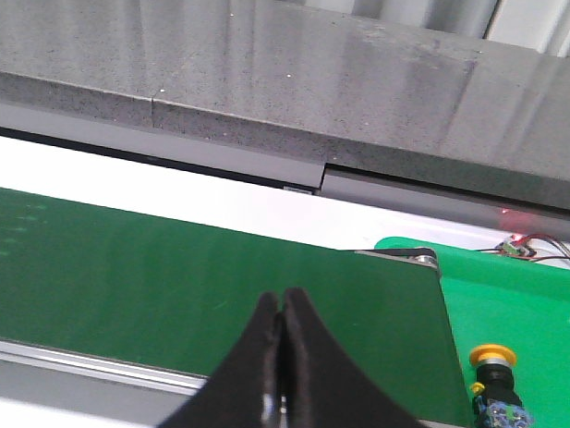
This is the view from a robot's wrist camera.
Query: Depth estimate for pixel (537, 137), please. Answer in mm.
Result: Maybe 635 millimetres.
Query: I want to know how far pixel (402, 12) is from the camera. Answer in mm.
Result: 1010 millimetres, roughly.
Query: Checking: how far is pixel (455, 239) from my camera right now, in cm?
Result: Approximately 57.8 centimetres.
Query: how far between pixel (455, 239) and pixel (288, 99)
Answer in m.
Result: The distance is about 0.282 metres.
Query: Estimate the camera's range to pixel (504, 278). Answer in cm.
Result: 50.8 centimetres from the camera.
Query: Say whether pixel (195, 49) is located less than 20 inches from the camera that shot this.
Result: no
